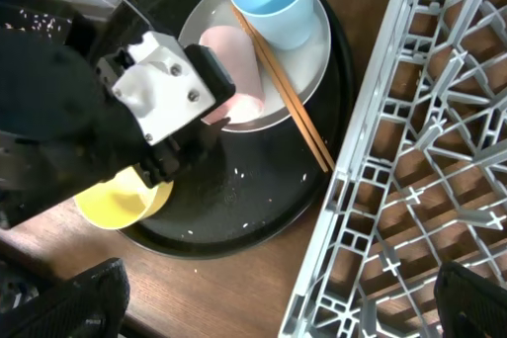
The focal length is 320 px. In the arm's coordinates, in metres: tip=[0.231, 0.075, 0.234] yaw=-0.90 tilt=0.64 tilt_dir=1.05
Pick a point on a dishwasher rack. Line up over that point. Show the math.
Dishwasher rack: pixel (484, 55)
Where the gripper would land: (332, 236)
Offset right in the image ≈ 0.143 m
Offset up in the image ≈ 0.167 m
Image right, in the arm's axes = (cos(yaw), sin(yaw)) = (cos(-0.90), sin(-0.90)) = (0.622, -0.783)
Image up, in the arm's axes = (-sin(yaw), cos(yaw)) = (0.783, 0.622)
Move = offset right × image right + offset up × image up = 0.143 × (0.622, -0.783) + 0.167 × (0.783, 0.622) = (0.220, -0.008) m
New position = tip + move = (0.231, 0.075) + (0.220, -0.008) = (0.451, 0.067) m
Length of the move = √(0.220² + (-0.008)²) = 0.220 m
Lined up before moving (within 0.02 m)? 0.220 ≥ 0.02, so no
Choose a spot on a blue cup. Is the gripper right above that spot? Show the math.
Blue cup: pixel (274, 3)
Where the gripper would land: (332, 236)
Offset right in the image ≈ -0.057 m
Offset up in the image ≈ 0.230 m
Image right, in the arm's axes = (cos(yaw), sin(yaw)) = (cos(-0.90), sin(-0.90)) = (0.622, -0.783)
Image up, in the arm's axes = (-sin(yaw), cos(yaw)) = (0.783, 0.622)
Move = offset right × image right + offset up × image up = -0.057 × (0.622, -0.783) + 0.230 × (0.783, 0.622) = (0.145, 0.188) m
New position = tip + move = (0.231, 0.075) + (0.145, 0.188) = (0.376, 0.263) m
Length of the move = √(0.145² + 0.188²) = 0.237 m
Lined up (within 0.02 m)? 0.237 ≥ 0.02, so no
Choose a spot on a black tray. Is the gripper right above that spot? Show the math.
Black tray: pixel (225, 211)
Where the gripper would land: (332, 236)
Offset right in the image ≈ -0.128 m
Offset up in the image ≈ 0.019 m
Image right, in the arm's axes = (cos(yaw), sin(yaw)) = (cos(-0.90), sin(-0.90)) = (0.622, -0.783)
Image up, in the arm's axes = (-sin(yaw), cos(yaw)) = (0.783, 0.622)
Move = offset right × image right + offset up × image up = -0.128 × (0.622, -0.783) + 0.019 × (0.783, 0.622) = (-0.065, 0.112) m
New position = tip + move = (0.231, 0.075) + (-0.065, 0.112) = (0.166, 0.187) m
Length of the move = √((-0.065)² + 0.112²) = 0.129 m
Lined up (within 0.02 m)? 0.129 ≥ 0.02, so no
